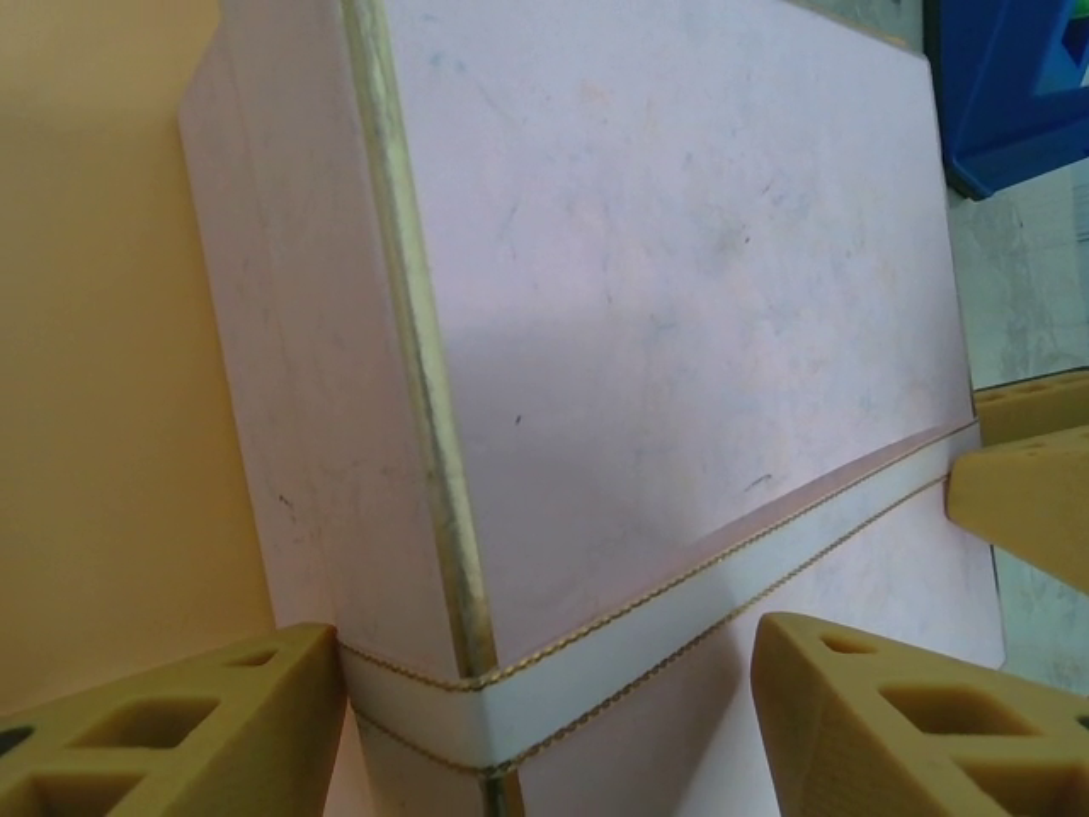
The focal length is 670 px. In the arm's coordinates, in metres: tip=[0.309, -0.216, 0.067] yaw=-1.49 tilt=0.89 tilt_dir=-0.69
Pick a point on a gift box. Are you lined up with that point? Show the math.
Gift box: pixel (584, 293)
Where the gripper would land, going straight down: (543, 646)
Error right in the image ≈ -0.010 m, after correcting for the viewing angle (in raw pixels, the point is right of the landing spot)
Error up in the image ≈ 0.045 m
Image right, in the arm's axes = (cos(yaw), sin(yaw)) = (cos(-1.49), sin(-1.49)) = (0.081, -0.997)
Image up, in the arm's axes = (-sin(yaw), cos(yaw)) = (0.997, 0.081)
Move = error right × image right + error up × image up = -0.010 × (0.081, -0.997) + 0.045 × (0.997, 0.081) = (0.044, 0.014) m
Target = tip + move = (0.309, -0.216) + (0.044, 0.014) = (0.353, -0.202) m
Distance to move = √(0.044² + 0.014²) = 0.046 m
Lined up (within 0.02 m)? 0.046 ≥ 0.02, so no
